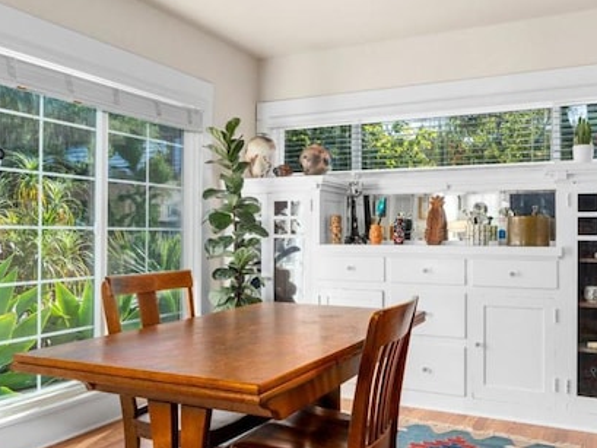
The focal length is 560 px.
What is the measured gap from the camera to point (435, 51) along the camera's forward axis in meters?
4.04

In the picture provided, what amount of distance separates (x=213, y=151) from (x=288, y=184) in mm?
588

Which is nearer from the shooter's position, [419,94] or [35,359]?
[35,359]

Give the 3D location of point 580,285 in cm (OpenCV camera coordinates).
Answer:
(169, 37, 323)

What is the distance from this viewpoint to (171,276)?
245cm

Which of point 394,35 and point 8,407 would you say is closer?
point 8,407

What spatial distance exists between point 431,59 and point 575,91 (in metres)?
1.04

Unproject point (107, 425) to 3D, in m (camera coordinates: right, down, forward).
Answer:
(-1.14, 1.21, 3.45)

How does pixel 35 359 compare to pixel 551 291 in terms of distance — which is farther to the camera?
pixel 551 291

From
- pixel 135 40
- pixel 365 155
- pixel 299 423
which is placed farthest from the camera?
pixel 365 155

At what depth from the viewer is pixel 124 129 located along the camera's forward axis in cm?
377

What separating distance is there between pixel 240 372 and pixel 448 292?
2489mm

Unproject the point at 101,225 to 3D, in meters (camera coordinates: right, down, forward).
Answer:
(-1.21, 0.01, 3.58)

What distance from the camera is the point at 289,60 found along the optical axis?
15.3 feet

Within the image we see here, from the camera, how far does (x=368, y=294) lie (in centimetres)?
383

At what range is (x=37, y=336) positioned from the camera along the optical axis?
3.25 metres

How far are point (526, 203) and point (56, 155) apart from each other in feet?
9.64

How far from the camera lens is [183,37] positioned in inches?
158

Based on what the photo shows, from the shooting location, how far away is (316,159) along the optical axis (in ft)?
13.9

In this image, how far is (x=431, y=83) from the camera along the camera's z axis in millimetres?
4037

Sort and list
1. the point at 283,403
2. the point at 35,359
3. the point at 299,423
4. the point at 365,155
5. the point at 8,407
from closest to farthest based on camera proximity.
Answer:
1. the point at 283,403
2. the point at 35,359
3. the point at 299,423
4. the point at 8,407
5. the point at 365,155

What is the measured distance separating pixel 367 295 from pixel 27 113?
91.2 inches

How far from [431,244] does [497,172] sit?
0.66 m
